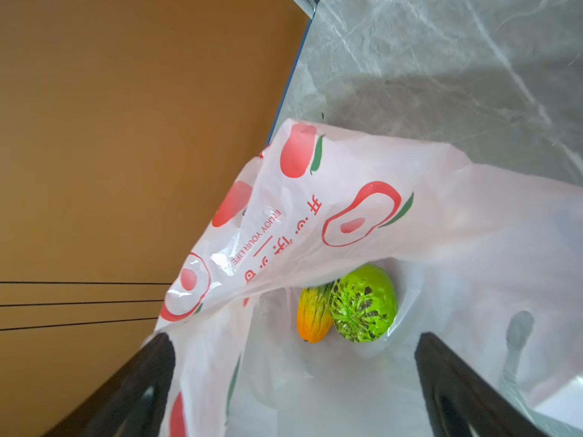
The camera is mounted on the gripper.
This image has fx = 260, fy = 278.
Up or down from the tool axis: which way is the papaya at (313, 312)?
To aim directly at the papaya at (313, 312), the end effector must shift, in its own frame, down.
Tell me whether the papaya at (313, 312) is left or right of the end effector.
For the papaya at (313, 312), it's right.
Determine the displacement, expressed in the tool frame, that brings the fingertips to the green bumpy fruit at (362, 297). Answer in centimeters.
Shift 5.7 centimeters to the right, 9.5 centimeters down and 11.6 centimeters forward.
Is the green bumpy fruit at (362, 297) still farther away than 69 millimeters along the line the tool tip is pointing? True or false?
True.
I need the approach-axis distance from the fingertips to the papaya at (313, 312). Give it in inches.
6.0 inches forward.
